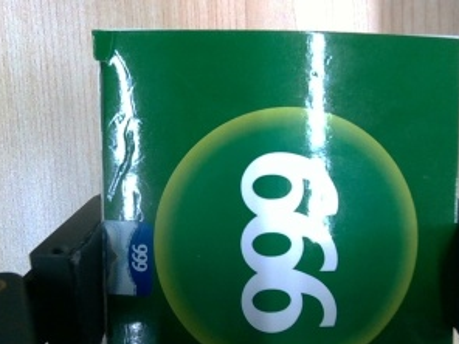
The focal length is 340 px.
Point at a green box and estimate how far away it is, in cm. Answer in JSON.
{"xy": [281, 130], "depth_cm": 7.1}
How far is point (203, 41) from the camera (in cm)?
6.9
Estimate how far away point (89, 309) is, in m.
0.070
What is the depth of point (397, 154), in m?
0.072
